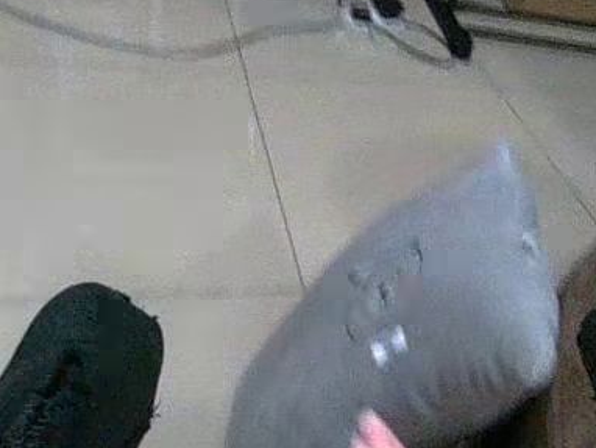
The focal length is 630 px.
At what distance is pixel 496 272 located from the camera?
388 mm

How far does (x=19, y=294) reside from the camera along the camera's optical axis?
0.794 meters

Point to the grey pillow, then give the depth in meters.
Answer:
[418,312], 0.398 meters

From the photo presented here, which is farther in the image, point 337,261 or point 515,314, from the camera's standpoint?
point 337,261

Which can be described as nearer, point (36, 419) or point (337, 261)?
point (36, 419)

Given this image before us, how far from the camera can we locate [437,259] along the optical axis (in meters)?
0.422

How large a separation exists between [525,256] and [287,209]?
60.0cm

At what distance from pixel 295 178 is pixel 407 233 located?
1.881ft

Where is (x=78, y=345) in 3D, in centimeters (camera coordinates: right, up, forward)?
(-2.7, -1.5, 7.7)

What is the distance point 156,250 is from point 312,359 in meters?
0.468

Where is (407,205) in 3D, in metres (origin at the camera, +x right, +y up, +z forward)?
(0.089, 0.014, 0.510)

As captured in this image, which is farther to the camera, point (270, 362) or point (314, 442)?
point (270, 362)

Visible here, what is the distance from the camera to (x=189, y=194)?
967 millimetres

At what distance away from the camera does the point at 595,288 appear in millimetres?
417

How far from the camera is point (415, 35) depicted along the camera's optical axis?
1.476m

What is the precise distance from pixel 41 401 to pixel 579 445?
1.061ft

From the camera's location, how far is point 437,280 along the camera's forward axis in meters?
0.407

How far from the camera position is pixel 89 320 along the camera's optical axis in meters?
0.083
